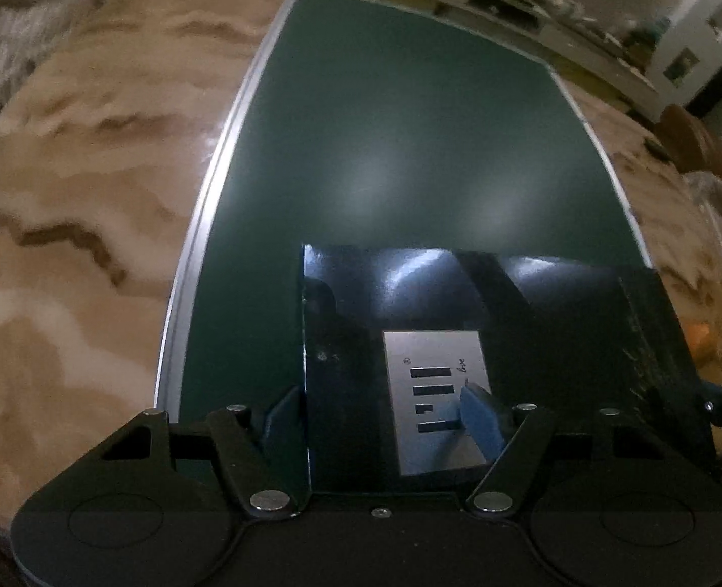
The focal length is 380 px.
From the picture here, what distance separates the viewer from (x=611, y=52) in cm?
151.5

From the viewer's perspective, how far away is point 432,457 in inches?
5.33

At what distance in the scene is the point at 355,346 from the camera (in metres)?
0.155

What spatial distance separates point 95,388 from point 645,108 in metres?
2.910

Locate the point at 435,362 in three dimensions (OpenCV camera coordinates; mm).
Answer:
(31, 29, 155)

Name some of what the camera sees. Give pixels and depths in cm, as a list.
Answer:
- white label (434, 393): 14.8 cm
- glossy black box (548, 318): 17.3 cm
- green board (397, 140): 36.5 cm

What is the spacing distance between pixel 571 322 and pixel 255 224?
0.227 metres

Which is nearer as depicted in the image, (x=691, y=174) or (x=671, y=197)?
(x=671, y=197)

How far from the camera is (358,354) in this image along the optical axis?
0.153 metres

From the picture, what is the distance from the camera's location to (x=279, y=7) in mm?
479

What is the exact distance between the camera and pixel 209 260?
25.6 cm

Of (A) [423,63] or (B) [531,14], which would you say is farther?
(B) [531,14]

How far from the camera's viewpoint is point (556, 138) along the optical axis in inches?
18.80

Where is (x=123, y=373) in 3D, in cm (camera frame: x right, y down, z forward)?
(-16.0, 5.2, 21.4)

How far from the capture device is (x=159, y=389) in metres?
0.211

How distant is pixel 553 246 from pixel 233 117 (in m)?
0.350

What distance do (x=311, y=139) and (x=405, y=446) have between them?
0.291 m

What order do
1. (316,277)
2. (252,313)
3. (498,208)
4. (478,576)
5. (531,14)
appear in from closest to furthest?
1. (478,576)
2. (316,277)
3. (252,313)
4. (498,208)
5. (531,14)
